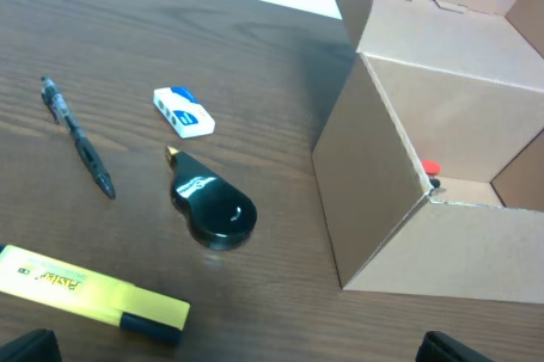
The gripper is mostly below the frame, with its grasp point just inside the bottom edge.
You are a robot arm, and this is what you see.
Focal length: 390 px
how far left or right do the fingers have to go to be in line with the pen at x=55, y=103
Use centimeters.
14.1 cm to the left

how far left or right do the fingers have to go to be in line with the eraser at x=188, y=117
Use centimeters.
3.8 cm to the left

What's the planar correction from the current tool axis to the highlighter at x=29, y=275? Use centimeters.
11.0 cm to the left, 4.7 cm down

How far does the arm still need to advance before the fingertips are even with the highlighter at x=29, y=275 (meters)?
0.100 m

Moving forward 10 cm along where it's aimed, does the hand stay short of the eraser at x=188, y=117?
yes

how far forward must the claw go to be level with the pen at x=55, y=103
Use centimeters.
24.0 cm

